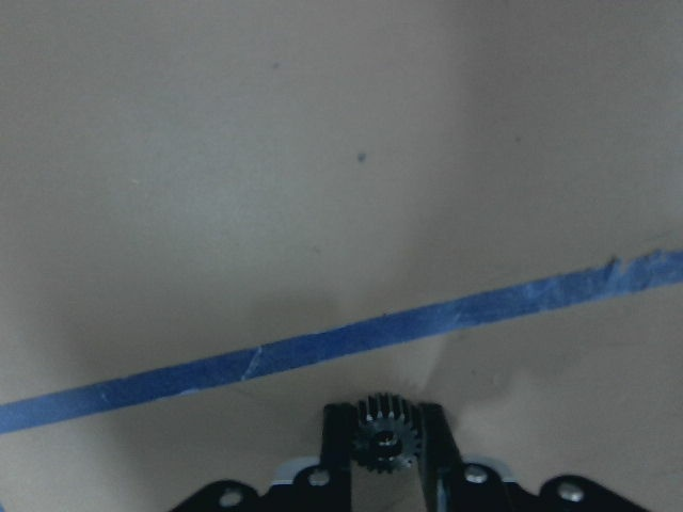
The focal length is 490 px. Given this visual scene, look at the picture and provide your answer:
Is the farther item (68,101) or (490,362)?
(490,362)

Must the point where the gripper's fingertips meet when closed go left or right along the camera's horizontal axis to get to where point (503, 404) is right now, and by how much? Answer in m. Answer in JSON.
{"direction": "right", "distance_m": 0.037}

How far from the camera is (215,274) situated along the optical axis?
142 millimetres

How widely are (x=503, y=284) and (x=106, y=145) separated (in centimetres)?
11.5

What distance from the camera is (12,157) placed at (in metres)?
0.132

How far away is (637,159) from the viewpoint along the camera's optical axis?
131mm

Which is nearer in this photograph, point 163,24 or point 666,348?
point 163,24

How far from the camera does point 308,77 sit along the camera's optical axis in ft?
0.413

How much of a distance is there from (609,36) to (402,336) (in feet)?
0.313

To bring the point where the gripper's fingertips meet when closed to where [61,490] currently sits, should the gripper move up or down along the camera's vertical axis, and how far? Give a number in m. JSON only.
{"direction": "down", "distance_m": 0.020}

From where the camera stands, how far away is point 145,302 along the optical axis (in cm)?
14.4

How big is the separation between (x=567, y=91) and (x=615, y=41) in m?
0.016

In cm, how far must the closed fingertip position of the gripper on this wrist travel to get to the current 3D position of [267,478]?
4.1

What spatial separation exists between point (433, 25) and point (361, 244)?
59 millimetres

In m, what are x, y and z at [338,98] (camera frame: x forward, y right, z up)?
(0.127, -0.001, 0.041)

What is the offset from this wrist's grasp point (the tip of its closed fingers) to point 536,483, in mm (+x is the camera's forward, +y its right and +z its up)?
(2, 51, -17)

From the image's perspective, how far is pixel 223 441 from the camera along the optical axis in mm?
158

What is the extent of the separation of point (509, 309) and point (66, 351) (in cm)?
13.3

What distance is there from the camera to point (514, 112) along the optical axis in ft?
0.420

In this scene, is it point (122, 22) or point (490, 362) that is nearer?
point (122, 22)

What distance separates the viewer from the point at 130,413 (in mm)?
155

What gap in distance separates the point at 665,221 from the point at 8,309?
19.0 cm

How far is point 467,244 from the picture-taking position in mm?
139

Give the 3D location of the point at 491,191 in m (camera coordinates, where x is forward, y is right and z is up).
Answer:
(0.134, 0.040, 0.018)

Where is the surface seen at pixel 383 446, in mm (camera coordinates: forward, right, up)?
(130, 10, -49)
